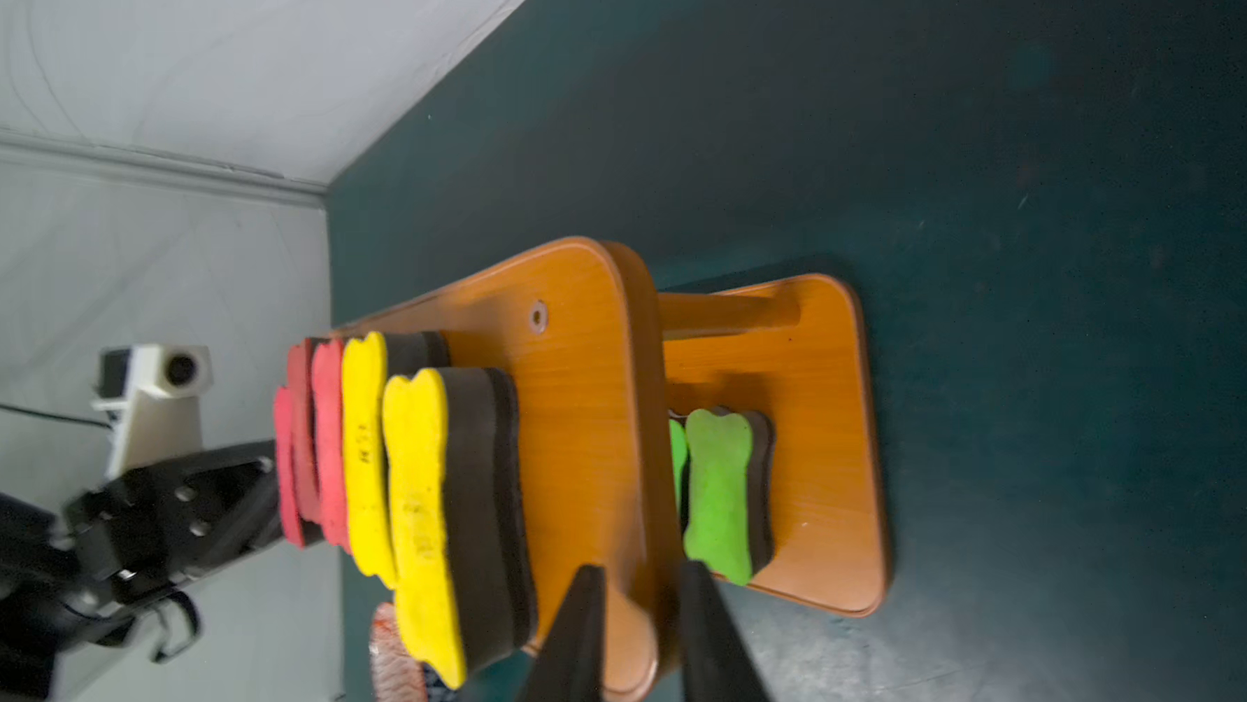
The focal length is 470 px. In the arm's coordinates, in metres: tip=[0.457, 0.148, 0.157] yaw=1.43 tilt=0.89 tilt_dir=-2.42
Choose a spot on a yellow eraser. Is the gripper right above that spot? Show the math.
Yellow eraser: at (415, 398)
Going straight down, the gripper lands at: (647, 603)
Error right in the image ≈ -0.058 m
Error up in the image ≈ 0.036 m
Image right, in the arm's axes = (cos(yaw), sin(yaw)) = (cos(1.43), sin(1.43)) = (0.140, 0.990)
Image up, in the arm's axes = (-sin(yaw), cos(yaw)) = (-0.990, 0.140)
Move = error right × image right + error up × image up = -0.058 × (0.140, 0.990) + 0.036 × (-0.990, 0.140) = (-0.044, -0.052) m
New position = tip + move = (0.457, 0.148) + (-0.044, -0.052) = (0.413, 0.096) m
Distance to move = √((-0.044)² + (-0.052)²) = 0.068 m
Lined up (within 0.02 m)? 0.068 ≥ 0.02, so no
